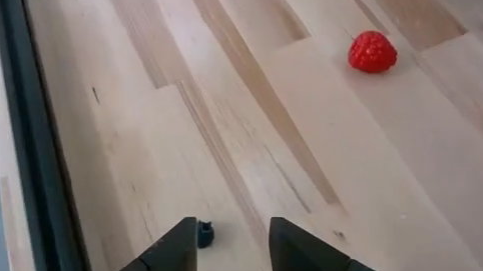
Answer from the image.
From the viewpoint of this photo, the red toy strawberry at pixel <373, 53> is 19.5 centimetres away.
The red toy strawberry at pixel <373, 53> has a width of 2.7 centimetres.
